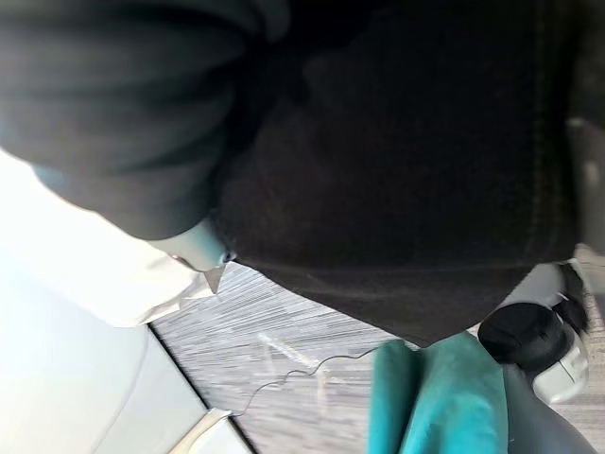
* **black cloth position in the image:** x=406, y=188
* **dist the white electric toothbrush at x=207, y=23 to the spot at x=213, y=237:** not found
